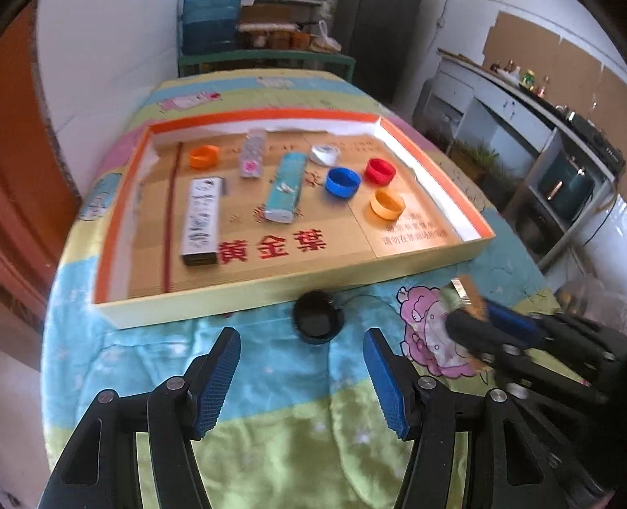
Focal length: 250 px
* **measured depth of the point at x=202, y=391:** 0.069 metres
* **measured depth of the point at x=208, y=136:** 0.259 metres
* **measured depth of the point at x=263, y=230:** 0.184 metres
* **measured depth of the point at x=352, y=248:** 0.188 metres
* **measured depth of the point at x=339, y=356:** 0.139 metres
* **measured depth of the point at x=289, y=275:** 0.128 metres
